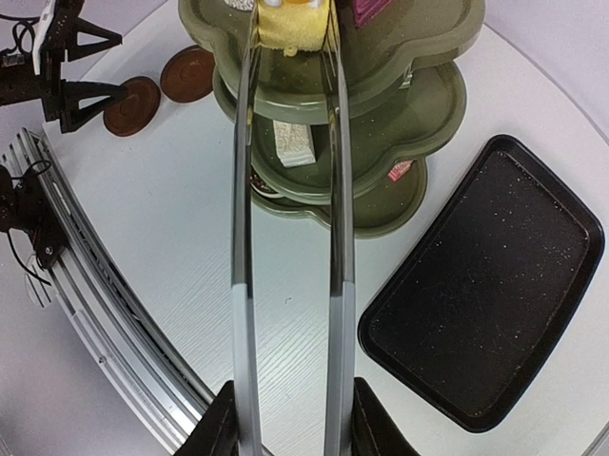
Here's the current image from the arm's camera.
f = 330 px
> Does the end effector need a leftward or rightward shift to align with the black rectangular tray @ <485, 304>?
right
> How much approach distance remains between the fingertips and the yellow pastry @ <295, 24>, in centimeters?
10.0
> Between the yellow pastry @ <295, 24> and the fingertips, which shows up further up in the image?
the yellow pastry @ <295, 24>
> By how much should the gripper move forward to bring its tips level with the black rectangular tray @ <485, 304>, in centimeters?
21.6
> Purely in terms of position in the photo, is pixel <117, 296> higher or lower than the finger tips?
higher
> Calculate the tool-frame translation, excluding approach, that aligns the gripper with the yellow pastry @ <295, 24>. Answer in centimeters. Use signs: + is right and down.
(0.1, -11.5)
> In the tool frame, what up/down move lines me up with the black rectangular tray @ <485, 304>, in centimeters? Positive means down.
15.7
